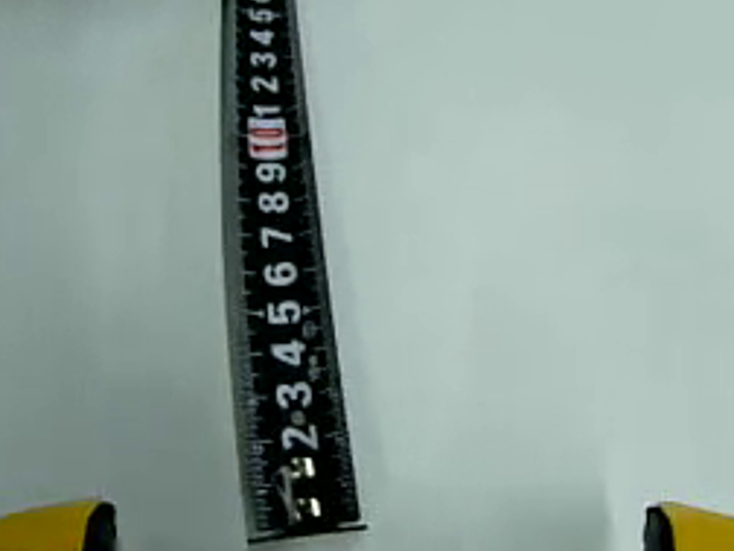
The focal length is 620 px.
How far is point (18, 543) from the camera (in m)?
0.07
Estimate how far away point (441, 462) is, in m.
0.14
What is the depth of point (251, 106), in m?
0.17
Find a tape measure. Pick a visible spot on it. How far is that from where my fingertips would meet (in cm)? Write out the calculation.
Where the fingertips would meet: at (395, 484), depth ~ 12.5 cm
Tape measure: at (286, 360), depth ~ 13.4 cm
Ahead = object depth - fingertip depth = 13.4 - 12.5 = 0.9 cm
Right of the fingertips ~ -2.4 cm
Down from the fingertips ~ -2.7 cm
Distance = sqrt(ahead**2 + right**2 + down**2) = sqrt(0.9**2 + (-2.4)**2 + (-2.7)**2) = 3.7 cm
